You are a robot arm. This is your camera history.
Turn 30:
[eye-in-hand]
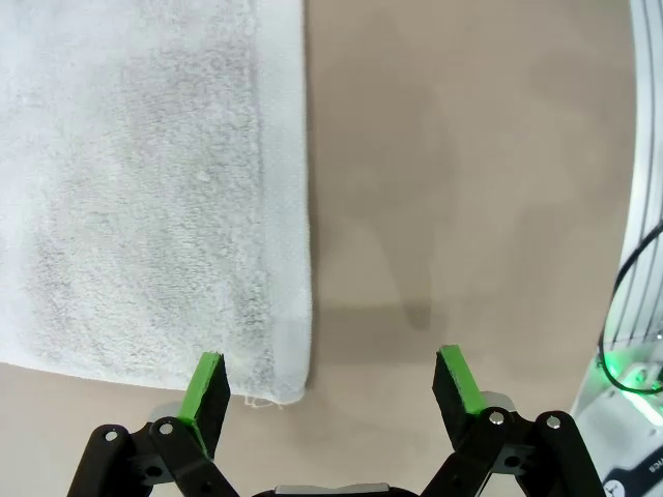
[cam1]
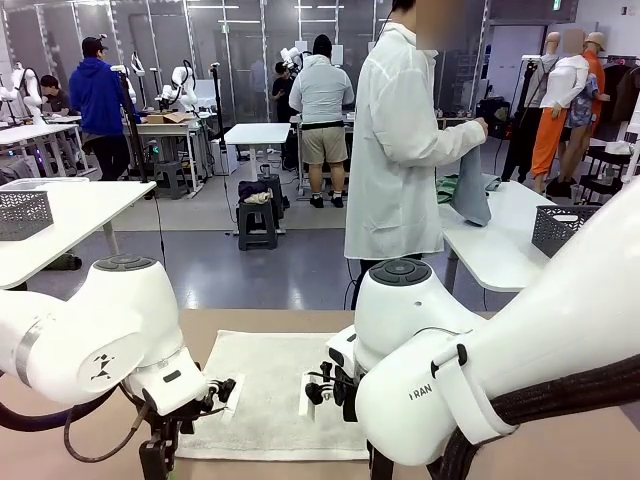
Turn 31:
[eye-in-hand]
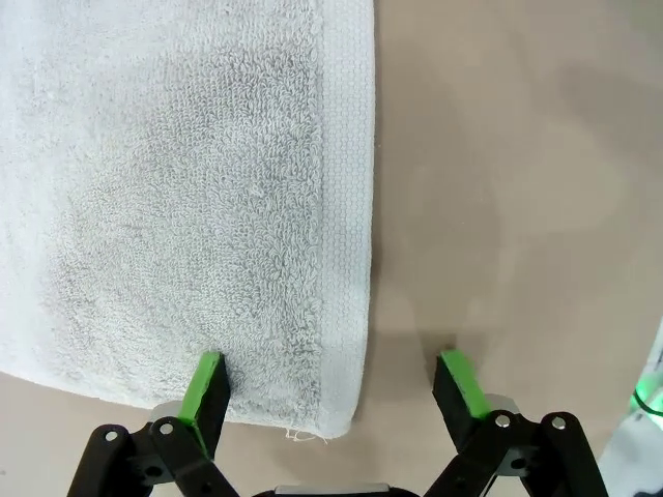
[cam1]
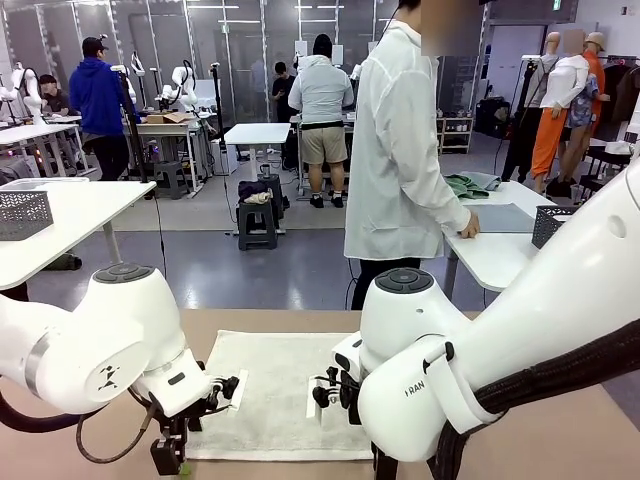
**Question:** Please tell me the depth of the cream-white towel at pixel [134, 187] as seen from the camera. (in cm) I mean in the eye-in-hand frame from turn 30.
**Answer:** 13

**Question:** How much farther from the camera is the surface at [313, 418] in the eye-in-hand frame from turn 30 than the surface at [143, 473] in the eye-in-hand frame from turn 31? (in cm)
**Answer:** 9

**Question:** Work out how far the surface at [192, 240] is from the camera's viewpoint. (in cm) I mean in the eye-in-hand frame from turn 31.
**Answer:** 13

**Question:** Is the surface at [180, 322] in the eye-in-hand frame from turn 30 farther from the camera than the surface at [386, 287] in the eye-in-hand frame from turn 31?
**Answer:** Yes

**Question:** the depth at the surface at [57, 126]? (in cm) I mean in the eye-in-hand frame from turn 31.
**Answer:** 12

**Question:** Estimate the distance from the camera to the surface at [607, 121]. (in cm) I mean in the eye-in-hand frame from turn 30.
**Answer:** 13

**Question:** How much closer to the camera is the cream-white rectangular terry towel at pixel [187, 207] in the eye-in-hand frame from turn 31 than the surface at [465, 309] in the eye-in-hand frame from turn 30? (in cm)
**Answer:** 3

